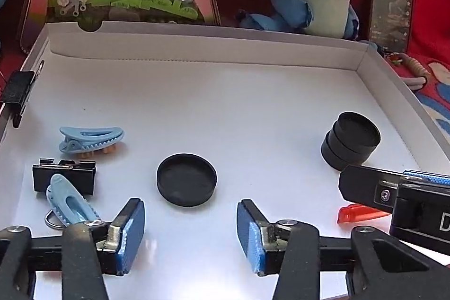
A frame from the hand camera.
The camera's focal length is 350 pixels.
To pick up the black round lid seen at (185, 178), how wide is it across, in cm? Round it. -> 3 centimeters.
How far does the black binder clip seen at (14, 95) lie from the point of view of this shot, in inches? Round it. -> 7 inches.
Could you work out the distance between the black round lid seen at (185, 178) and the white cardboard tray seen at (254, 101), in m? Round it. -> 0.10 meters.
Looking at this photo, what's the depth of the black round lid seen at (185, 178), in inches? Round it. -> 8 inches.
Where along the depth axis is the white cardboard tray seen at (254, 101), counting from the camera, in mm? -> 267 millimeters.
